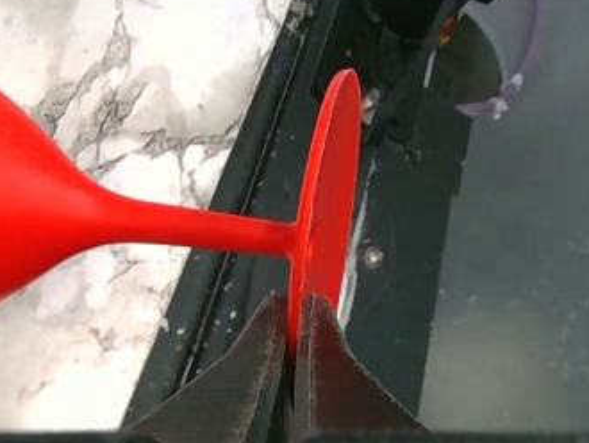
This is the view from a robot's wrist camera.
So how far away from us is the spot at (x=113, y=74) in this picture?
Approx. 36.0 cm
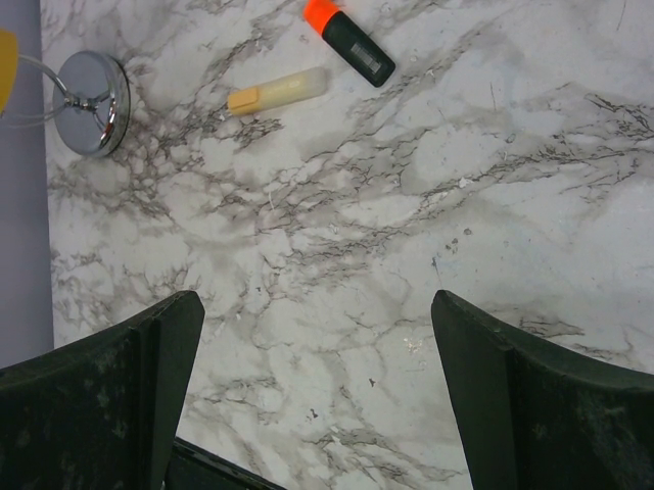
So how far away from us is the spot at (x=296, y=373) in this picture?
Approx. 40.4 cm
